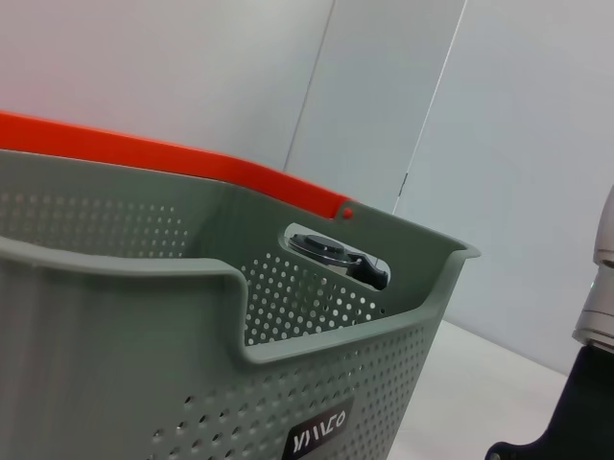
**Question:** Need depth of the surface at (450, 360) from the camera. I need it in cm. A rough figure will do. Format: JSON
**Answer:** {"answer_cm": 78}

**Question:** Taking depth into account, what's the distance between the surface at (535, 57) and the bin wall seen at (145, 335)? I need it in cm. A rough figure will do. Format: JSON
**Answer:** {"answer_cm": 89}

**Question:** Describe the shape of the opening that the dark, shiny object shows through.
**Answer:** It is an elongated slot with rounded ends.

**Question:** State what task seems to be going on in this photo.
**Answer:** A robot seems to be working around a basket, perhaps to put something in it or take something out.

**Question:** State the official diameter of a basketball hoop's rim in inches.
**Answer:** A basketball hoop's rim is 18 inches in diameter.

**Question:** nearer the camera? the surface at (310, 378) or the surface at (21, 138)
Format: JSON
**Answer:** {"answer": "surface at (310, 378)"}

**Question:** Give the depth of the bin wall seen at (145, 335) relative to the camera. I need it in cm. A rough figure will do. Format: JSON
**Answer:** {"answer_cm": 18}

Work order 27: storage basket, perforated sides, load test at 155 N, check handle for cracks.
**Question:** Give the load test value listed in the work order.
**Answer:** The load test value is 155 N.

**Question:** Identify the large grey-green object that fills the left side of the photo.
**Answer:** It is a plastic basket with small holes in its sides.

